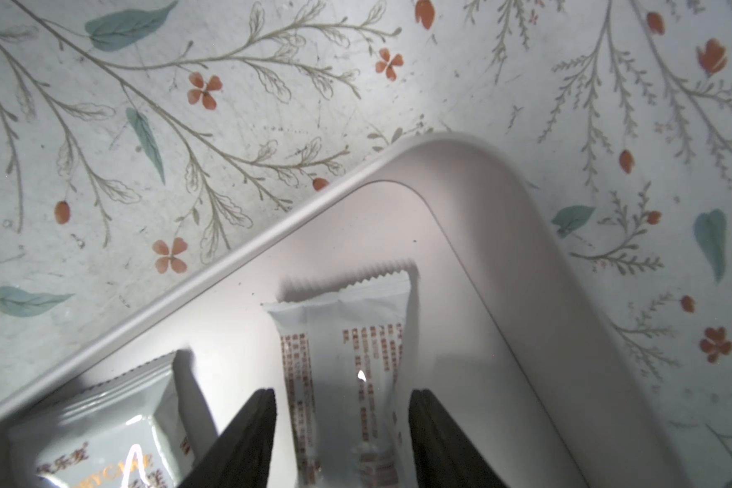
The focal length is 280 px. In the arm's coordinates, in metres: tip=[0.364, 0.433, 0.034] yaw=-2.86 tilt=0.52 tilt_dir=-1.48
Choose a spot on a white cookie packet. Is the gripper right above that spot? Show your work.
White cookie packet: at (347, 345)
Going straight down, the gripper lands at: (346, 397)
Error right in the picture: about 0.001 m
Error up in the picture: about 0.017 m
Picture right, in the arm's axes = (cos(yaw), sin(yaw)) = (cos(-2.86), sin(-2.86)) = (-0.961, -0.278)
Picture up, in the arm's axes = (-sin(yaw), cos(yaw)) = (0.278, -0.961)
Move = error right * picture right + error up * picture up = 0.001 * (-0.961, -0.278) + 0.017 * (0.278, -0.961) = (0.004, -0.017) m
Target = tip + move = (0.364, 0.433) + (0.004, -0.017) = (0.368, 0.416) m
Length of the move = sqrt(0.004^2 + (-0.017)^2) = 0.017 m
Lined up (within 0.02 m)? 0.017 < 0.02, so yes
